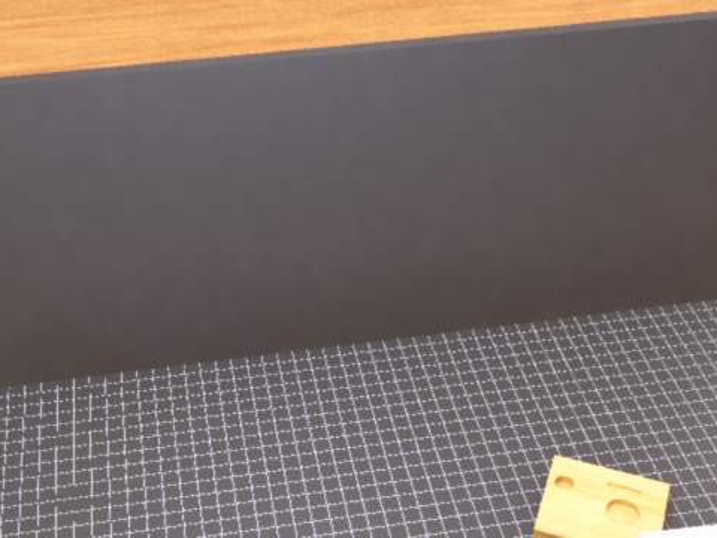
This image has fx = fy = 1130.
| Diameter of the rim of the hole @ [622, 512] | 3.4 centimetres |
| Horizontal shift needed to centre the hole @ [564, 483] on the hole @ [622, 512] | 6.3 centimetres |
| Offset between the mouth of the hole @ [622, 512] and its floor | 0.8 centimetres |
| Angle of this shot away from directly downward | 52 degrees |
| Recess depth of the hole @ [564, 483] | 1.0 centimetres |
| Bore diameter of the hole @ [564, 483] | 2.0 centimetres |
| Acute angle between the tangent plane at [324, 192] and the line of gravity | 0 degrees |
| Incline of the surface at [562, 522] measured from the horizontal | 0 degrees |
